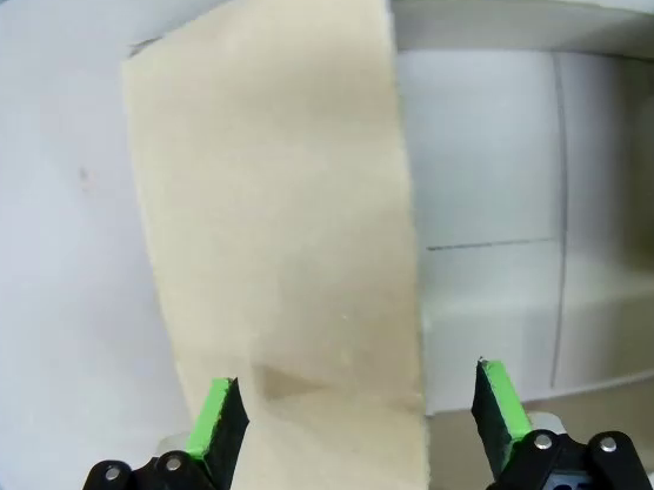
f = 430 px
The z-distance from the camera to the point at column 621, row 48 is 20.8 centimeters.
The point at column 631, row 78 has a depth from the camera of 22.8 centimeters.
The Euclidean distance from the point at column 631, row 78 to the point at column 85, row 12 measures 40.0 centimeters.
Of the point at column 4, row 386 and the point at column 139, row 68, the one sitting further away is the point at column 4, row 386.
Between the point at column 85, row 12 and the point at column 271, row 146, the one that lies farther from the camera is the point at column 85, row 12.
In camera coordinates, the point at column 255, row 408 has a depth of 16.0 centimeters.
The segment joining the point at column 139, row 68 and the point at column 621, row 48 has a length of 27.8 centimeters.
